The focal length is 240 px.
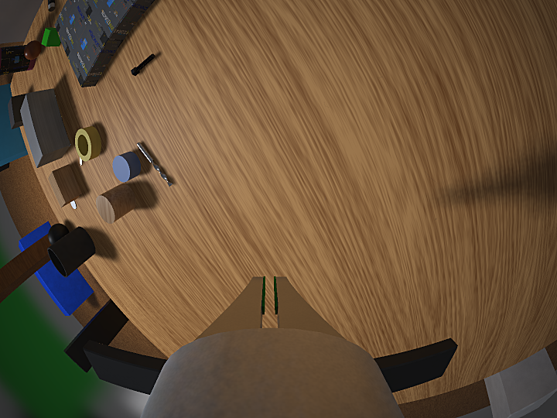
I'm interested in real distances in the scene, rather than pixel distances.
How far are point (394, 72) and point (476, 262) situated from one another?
0.237 meters

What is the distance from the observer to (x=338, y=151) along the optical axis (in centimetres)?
20.5

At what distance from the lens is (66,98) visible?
245mm

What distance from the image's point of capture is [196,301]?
0.351 metres

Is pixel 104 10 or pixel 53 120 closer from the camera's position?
pixel 104 10

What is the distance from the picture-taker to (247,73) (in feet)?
0.628

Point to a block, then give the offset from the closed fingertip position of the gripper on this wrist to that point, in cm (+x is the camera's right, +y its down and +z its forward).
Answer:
[64, 185], offset (-36.1, -8.2, 15.1)

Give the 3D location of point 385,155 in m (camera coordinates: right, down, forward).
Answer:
(0.097, -0.049, 0.196)

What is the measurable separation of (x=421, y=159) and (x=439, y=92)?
6.5cm

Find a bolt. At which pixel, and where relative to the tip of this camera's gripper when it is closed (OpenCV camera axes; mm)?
[142,65], offset (-145, -201, 62)

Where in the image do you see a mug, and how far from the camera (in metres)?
[71, 251], 0.319 metres

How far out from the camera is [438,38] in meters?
0.136

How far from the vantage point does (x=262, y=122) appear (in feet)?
0.686

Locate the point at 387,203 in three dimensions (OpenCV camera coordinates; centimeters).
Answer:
(10.6, -0.5, 21.4)

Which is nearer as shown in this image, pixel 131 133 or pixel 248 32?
pixel 248 32

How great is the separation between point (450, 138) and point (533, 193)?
0.479ft

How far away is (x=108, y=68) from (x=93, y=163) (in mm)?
147

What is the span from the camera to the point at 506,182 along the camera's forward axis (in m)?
0.168

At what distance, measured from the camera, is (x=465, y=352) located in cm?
28.4

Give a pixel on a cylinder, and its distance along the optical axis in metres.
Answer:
[126, 166], 0.243 metres
